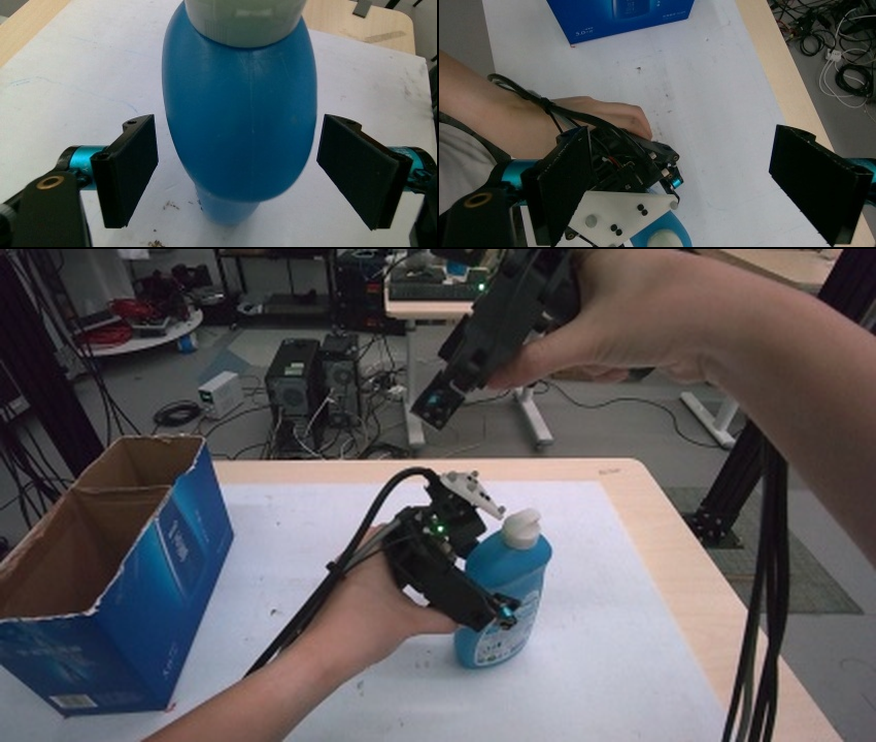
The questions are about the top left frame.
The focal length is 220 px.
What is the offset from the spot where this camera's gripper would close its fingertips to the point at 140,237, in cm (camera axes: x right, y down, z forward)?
(-7.7, 9.0, 7.8)

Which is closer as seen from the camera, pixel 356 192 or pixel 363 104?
pixel 356 192

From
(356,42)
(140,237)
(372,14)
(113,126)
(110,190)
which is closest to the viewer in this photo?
(110,190)

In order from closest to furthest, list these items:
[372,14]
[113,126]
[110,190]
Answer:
[110,190] < [113,126] < [372,14]

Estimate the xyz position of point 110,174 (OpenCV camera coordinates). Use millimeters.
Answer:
(-29, 14, 60)

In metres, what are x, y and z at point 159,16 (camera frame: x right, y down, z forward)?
(-0.085, -0.153, 0.319)

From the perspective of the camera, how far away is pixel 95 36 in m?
0.30

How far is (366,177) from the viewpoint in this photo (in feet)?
0.25

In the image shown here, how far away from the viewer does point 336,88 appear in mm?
266

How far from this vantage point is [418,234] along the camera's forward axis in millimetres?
61

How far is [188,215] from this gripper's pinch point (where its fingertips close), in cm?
12.0

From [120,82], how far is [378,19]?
383mm

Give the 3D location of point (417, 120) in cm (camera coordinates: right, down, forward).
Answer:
(22.3, -0.3, 24.9)

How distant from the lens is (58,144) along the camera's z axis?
0.23 m

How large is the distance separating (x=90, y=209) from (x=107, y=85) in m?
0.14

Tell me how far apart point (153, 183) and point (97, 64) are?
17.2cm

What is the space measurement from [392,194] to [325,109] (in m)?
0.20

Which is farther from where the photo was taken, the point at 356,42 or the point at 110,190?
the point at 356,42

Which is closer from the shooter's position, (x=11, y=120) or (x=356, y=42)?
(x=11, y=120)

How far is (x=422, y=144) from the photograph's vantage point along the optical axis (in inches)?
9.28

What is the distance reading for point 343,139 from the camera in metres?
0.09

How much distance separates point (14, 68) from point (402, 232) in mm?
451

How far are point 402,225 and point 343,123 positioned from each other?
0.18m

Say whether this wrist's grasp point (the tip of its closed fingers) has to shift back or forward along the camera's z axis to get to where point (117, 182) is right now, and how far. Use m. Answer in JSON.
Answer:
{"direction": "back", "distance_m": 0.052}

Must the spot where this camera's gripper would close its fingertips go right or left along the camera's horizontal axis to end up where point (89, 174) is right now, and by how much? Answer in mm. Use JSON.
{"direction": "left", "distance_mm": 46}

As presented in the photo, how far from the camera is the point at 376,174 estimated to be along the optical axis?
0.07m

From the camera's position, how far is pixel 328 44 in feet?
0.98
